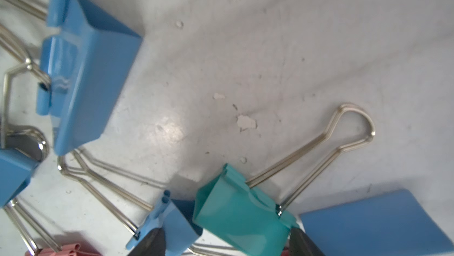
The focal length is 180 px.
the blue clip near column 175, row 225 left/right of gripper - left
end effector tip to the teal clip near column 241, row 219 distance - 1.7 centimetres
